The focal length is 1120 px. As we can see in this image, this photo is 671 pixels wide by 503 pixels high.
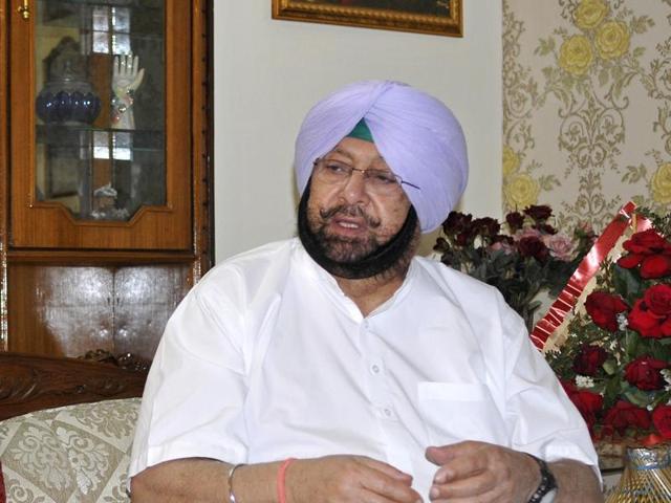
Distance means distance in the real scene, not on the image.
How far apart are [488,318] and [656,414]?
35 cm

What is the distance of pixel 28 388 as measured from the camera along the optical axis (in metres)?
2.31

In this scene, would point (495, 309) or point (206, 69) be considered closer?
point (495, 309)

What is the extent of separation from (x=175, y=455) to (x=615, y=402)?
2.82ft

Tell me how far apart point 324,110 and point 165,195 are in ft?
3.95

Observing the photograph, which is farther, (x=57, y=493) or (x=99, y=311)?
(x=99, y=311)

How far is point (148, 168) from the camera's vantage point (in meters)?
3.17

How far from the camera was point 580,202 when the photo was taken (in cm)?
327

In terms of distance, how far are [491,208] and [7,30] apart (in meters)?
1.60

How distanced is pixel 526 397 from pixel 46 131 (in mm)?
1632

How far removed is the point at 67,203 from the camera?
10.0ft

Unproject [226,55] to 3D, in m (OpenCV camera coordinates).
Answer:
(-0.32, -0.58, 3.29)

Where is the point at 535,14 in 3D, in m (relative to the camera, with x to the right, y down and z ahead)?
(0.62, -0.74, 3.50)

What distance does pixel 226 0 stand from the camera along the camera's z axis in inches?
130

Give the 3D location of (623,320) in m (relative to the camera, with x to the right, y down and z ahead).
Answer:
(0.55, 0.13, 2.12)

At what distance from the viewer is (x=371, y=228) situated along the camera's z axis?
2.06m

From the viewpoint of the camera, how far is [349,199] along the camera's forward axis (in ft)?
6.68

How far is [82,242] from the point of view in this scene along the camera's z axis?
3.05 metres

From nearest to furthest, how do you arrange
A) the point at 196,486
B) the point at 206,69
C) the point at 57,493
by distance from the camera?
1. the point at 196,486
2. the point at 57,493
3. the point at 206,69

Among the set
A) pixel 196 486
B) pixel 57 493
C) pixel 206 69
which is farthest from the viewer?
pixel 206 69

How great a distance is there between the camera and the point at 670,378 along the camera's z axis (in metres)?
2.04

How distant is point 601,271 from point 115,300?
4.83ft
